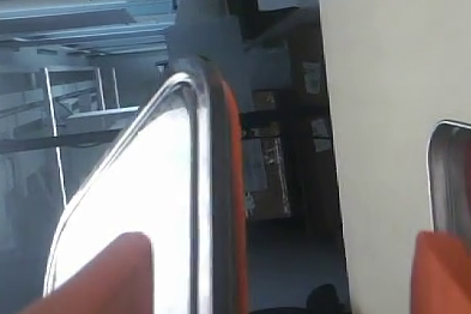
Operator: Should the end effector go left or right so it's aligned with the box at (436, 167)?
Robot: right
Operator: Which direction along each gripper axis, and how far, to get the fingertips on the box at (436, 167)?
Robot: 10.6 cm right / 10.3 cm down / 26.9 cm forward
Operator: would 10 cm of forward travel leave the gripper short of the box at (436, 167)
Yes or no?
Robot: yes
